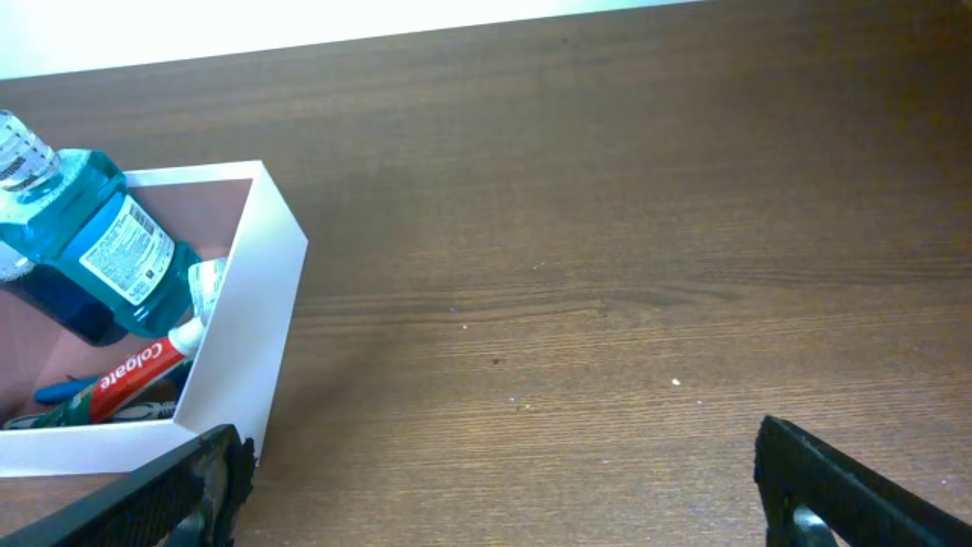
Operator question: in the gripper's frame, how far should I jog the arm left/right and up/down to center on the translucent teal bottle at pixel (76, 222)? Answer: left: 252 millimetres; down: 26 millimetres
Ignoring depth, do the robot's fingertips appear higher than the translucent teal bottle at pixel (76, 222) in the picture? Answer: no
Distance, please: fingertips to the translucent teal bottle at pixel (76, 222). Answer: 332 millimetres
